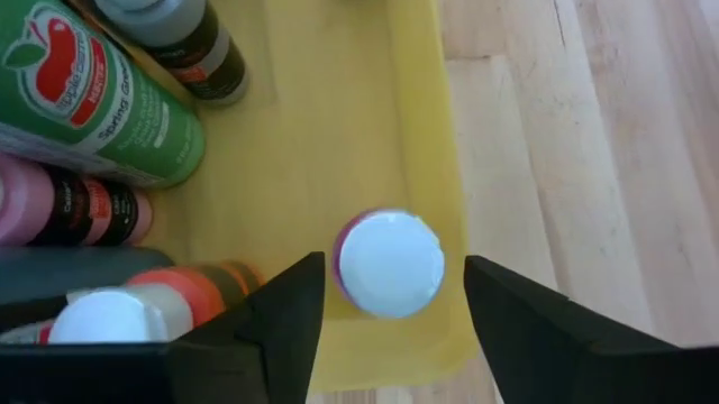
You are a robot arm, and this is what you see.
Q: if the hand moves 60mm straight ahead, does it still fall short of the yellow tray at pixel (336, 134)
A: Yes.
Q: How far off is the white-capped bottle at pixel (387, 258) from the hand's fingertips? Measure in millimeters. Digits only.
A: 7
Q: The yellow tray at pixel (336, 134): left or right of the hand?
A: left
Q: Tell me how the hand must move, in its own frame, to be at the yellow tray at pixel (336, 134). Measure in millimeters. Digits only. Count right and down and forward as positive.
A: [-25, -24, 104]
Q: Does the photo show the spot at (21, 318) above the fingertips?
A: No.
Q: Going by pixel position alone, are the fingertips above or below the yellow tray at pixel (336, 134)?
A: Below.
